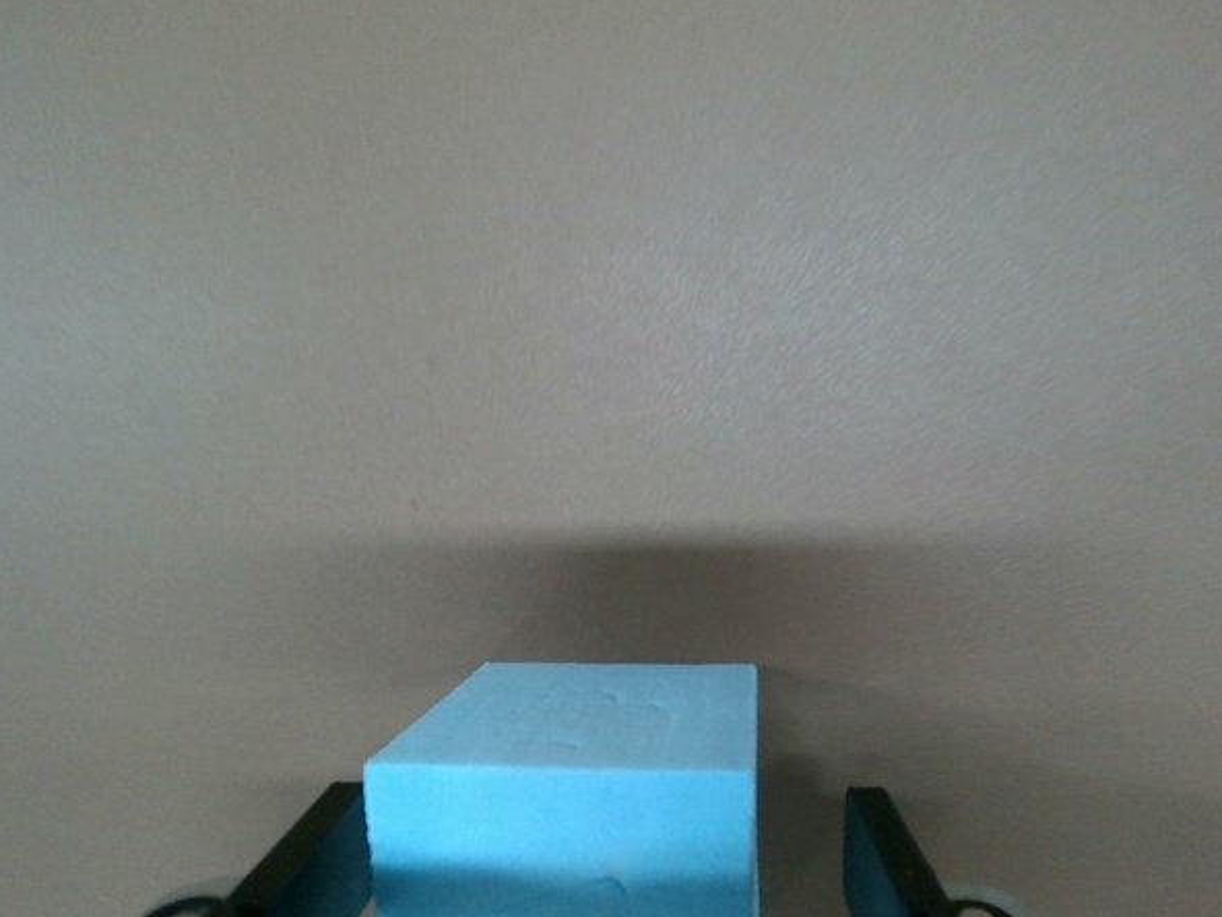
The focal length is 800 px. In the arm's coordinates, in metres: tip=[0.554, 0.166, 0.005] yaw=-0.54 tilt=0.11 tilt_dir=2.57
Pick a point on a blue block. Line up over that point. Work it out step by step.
Blue block: pixel (564, 823)
Going straight down, the gripper lands at: (612, 803)
Error right in the image ≈ 0.002 m
Error up in the image ≈ 0.020 m (measured in the arm's xy plane; from this camera angle, the point appears below the landing spot)
Image right, in the arm's axes = (cos(yaw), sin(yaw)) = (cos(-0.54), sin(-0.54)) = (0.858, -0.514)
Image up, in the arm's axes = (-sin(yaw), cos(yaw)) = (0.514, 0.858)
Move = error right × image right + error up × image up = 0.002 × (0.858, -0.514) + 0.020 × (0.514, 0.858) = (0.012, 0.016) m
New position = tip + move = (0.554, 0.166) + (0.012, 0.016) = (0.566, 0.182) m
Distance to move = √(0.012² + 0.016²) = 0.02000 m
Lined up before moving (within 0.02 m)? 0.02000 ≥ 0.02, so no
